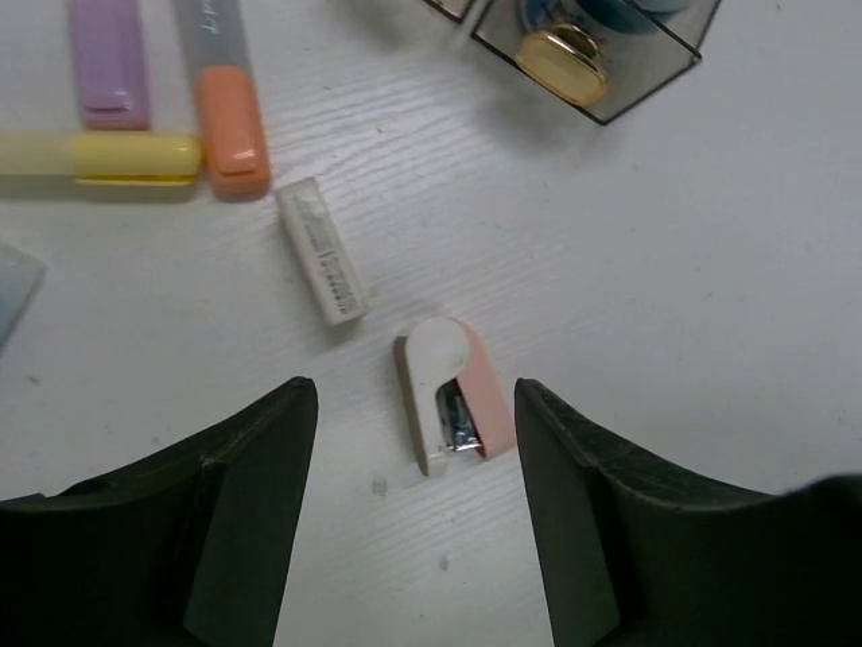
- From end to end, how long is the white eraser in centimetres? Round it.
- 5 cm.
